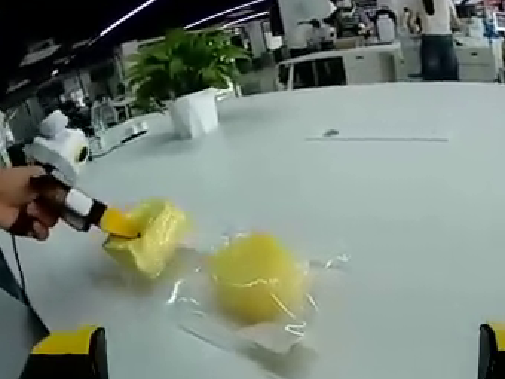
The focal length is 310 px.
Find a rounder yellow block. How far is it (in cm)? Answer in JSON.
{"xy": [259, 280], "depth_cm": 24.3}
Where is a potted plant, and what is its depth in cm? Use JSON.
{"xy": [177, 73], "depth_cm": 73.6}
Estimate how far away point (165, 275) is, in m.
0.322
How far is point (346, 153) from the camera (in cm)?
54.4
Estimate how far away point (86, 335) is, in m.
0.085
